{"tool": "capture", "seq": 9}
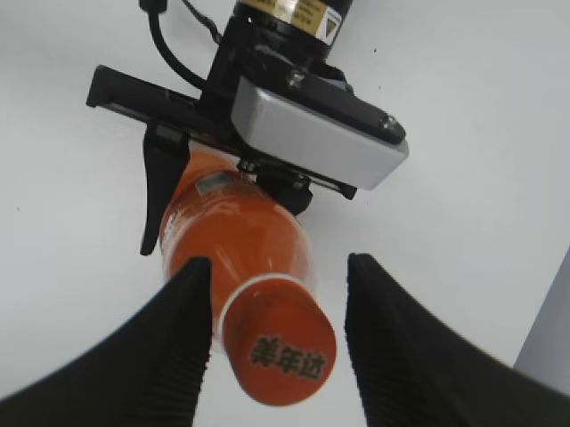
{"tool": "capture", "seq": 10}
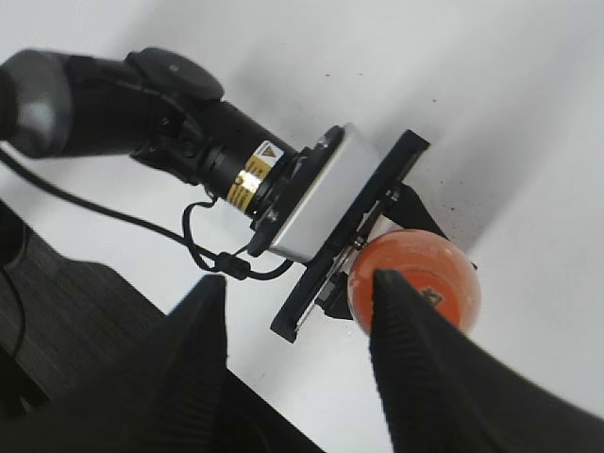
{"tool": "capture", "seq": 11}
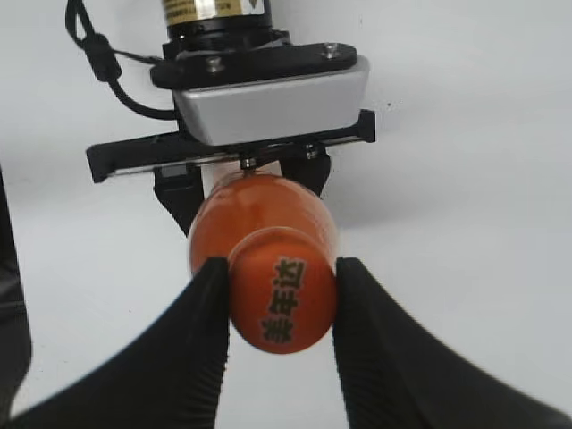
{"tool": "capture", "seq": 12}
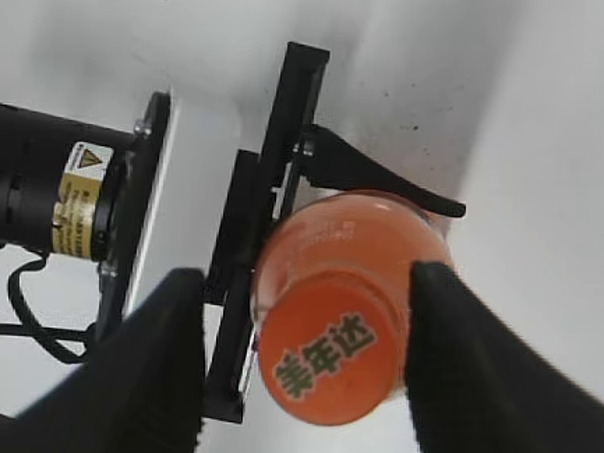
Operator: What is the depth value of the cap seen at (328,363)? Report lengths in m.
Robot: 0.136 metres.
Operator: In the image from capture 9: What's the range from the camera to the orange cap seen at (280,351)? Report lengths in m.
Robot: 0.102 metres.
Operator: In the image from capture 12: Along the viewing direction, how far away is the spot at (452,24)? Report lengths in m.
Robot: 0.358 metres.
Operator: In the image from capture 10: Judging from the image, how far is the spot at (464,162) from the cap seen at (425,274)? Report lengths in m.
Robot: 0.250 metres.
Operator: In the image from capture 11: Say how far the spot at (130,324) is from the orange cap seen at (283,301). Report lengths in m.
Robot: 0.274 metres.
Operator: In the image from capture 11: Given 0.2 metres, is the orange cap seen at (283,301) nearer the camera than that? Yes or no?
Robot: Yes.
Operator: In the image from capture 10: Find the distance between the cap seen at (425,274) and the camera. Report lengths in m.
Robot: 0.162 metres.
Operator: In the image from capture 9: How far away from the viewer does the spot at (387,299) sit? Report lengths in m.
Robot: 0.093 metres.
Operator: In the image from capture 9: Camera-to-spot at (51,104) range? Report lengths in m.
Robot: 0.303 metres.
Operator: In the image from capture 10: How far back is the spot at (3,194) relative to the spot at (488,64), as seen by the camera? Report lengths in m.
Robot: 0.107 metres.
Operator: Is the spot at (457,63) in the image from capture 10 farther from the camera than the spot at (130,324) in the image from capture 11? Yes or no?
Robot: Yes.
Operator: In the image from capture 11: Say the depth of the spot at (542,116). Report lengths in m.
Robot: 0.377 metres.
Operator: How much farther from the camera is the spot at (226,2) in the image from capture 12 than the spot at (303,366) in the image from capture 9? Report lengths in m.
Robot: 0.278 metres.
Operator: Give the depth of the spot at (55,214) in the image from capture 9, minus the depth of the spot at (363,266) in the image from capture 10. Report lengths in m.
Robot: 0.117 metres.
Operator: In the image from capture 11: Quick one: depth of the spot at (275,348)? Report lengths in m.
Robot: 0.108 metres.
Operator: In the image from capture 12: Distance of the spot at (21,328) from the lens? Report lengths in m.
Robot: 0.326 metres.
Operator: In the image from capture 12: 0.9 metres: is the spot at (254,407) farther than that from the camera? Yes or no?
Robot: No.
